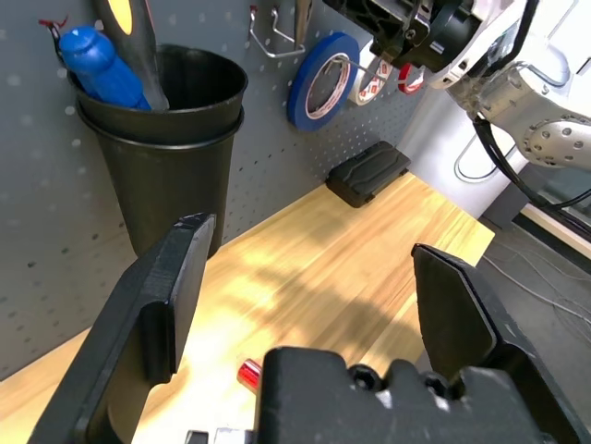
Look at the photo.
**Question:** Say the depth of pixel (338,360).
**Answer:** approx. 6.6 cm

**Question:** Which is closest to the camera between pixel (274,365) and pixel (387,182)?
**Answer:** pixel (274,365)

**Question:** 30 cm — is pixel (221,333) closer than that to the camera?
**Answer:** no

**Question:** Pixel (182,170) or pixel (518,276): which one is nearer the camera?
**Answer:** pixel (182,170)

